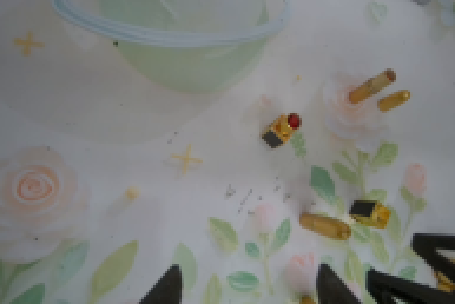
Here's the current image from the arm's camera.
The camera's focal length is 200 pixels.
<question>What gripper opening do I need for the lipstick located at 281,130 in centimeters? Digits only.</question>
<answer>2.4</answer>
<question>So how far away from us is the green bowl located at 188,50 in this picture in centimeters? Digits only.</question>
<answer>24.4</answer>
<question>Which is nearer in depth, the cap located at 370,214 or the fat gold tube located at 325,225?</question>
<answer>fat gold tube</answer>
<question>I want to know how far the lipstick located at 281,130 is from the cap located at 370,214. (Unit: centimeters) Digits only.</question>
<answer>14.3</answer>
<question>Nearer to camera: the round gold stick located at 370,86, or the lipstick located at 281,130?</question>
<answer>lipstick</answer>
